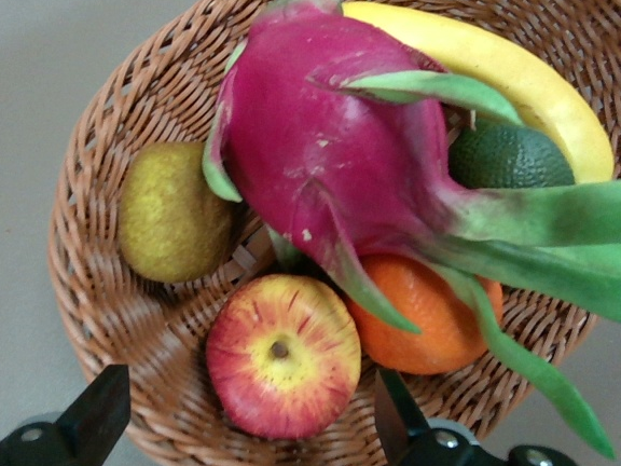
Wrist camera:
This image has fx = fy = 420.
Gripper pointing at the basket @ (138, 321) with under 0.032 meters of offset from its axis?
no
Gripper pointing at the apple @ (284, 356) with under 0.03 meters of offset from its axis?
yes
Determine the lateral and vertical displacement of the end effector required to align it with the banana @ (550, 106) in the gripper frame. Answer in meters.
Move 0.159 meters right and 0.127 meters up.
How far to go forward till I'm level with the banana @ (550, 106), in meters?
It's 0.075 meters.
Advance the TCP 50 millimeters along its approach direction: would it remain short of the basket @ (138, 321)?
no
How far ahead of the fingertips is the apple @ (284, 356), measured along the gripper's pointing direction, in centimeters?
That'd be 1.0 centimeters.
